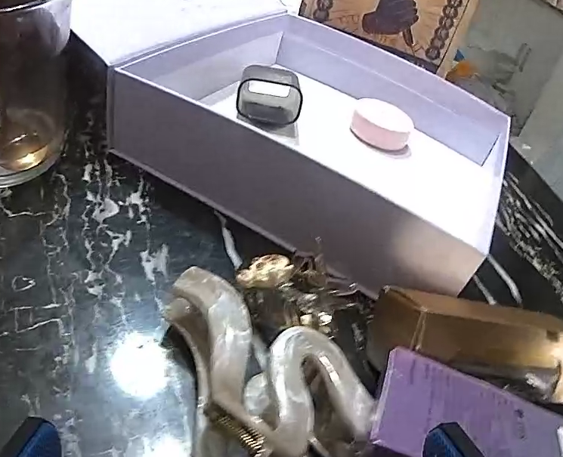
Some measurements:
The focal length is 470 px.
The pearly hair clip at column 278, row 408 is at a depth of 14.4 centimeters.
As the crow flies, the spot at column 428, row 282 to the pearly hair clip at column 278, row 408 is 10.8 centimeters.
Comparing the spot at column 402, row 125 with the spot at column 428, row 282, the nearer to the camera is the spot at column 428, row 282.
